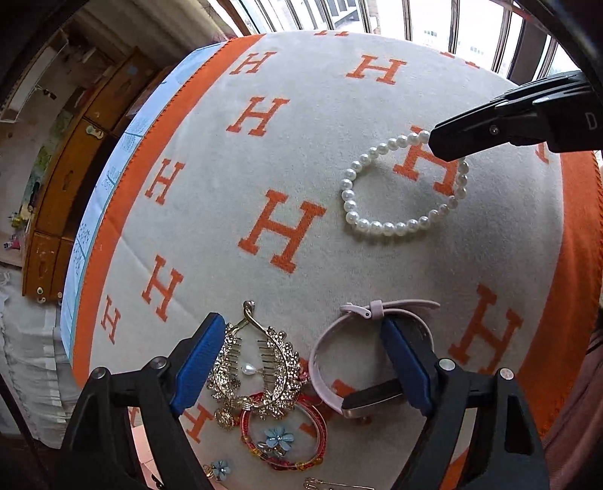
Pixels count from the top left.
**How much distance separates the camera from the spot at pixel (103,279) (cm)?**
About 21 cm from the camera.

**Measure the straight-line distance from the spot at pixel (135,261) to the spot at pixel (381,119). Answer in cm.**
Around 25 cm, point to point.

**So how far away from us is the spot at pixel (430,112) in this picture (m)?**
Roughly 0.13 m from the viewpoint.

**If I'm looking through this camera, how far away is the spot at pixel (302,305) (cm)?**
Roughly 13 cm.

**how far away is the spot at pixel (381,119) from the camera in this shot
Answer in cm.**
Somewhere near 14 cm.

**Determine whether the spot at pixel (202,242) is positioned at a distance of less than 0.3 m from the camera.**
yes

